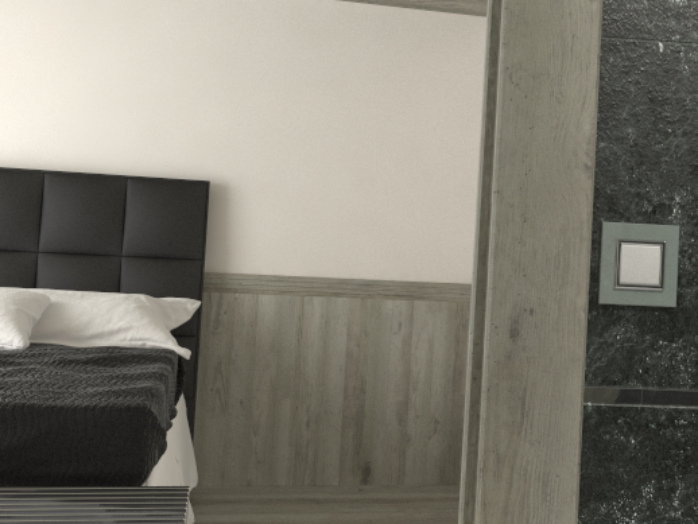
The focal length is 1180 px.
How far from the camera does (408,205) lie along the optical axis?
6.73 meters

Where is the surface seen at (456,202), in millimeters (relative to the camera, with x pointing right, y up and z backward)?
(609, 338, -6749)

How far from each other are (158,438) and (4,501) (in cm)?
49

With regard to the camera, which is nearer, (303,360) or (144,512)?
(144,512)

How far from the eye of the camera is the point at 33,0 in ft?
21.4

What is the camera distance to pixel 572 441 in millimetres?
1795

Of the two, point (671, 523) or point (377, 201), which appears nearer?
point (671, 523)

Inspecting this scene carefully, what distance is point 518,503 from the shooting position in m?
1.80

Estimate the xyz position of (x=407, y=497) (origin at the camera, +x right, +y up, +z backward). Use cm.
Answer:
(32, -125, -637)

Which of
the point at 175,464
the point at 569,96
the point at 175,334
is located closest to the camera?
the point at 569,96

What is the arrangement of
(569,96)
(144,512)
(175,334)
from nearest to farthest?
1. (569,96)
2. (144,512)
3. (175,334)

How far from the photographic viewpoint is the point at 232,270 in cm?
663

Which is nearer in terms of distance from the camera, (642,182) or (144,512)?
(642,182)

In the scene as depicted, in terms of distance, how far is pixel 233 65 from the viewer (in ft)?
21.7

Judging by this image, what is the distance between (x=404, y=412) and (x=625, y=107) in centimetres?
504

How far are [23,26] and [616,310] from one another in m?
5.31

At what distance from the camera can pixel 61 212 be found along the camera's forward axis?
641 centimetres

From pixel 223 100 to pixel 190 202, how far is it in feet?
1.96

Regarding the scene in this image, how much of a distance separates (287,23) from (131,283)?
5.36ft

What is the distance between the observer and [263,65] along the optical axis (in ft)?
21.8

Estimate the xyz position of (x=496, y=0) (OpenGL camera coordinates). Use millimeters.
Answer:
(234, 419, -1867)

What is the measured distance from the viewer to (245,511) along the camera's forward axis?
19.7 feet

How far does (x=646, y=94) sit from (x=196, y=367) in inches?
193
